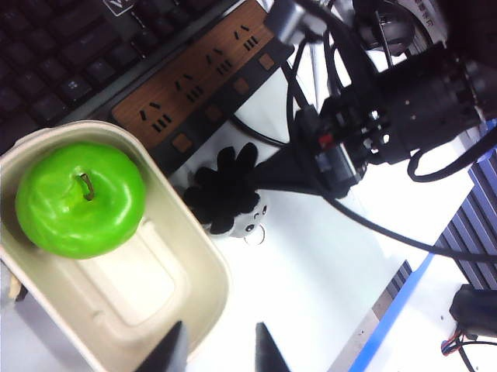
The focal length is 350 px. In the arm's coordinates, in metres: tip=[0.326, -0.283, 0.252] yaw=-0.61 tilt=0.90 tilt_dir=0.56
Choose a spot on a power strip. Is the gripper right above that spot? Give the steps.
Power strip: at (182, 105)
Where the gripper would land: (120, 303)
Offset right in the image ≈ 0.023 m
Offset up in the image ≈ 0.164 m
Image right, in the arm's axes = (cos(yaw), sin(yaw)) = (cos(-0.61), sin(-0.61)) = (0.820, -0.573)
Image up, in the arm's axes = (-sin(yaw), cos(yaw)) = (0.573, 0.820)
Move = offset right × image right + offset up × image up = 0.023 × (0.820, -0.573) + 0.164 × (0.573, 0.820) = (0.113, 0.121) m
New position = tip + move = (0.326, -0.283) + (0.113, 0.121) = (0.439, -0.162) m
Length of the move = √(0.113² + 0.121²) = 0.166 m
Lined up (within 0.02 m)? 0.166 ≥ 0.02, so no
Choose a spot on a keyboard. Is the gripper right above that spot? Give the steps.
Keyboard: at (71, 53)
Where the gripper would land: (120, 303)
Offset right in the image ≈ -0.063 m
Offset up in the image ≈ 0.174 m
Image right, in the arm's axes = (cos(yaw), sin(yaw)) = (cos(-0.61), sin(-0.61)) = (0.820, -0.573)
Image up, in the arm's axes = (-sin(yaw), cos(yaw)) = (0.573, 0.820)
Move = offset right × image right + offset up × image up = -0.063 × (0.820, -0.573) + 0.174 × (0.573, 0.820) = (0.048, 0.179) m
New position = tip + move = (0.326, -0.283) + (0.048, 0.179) = (0.374, -0.104) m
Length of the move = √(0.048² + 0.179²) = 0.185 m
Lined up (within 0.02 m)? 0.185 ≥ 0.02, so no
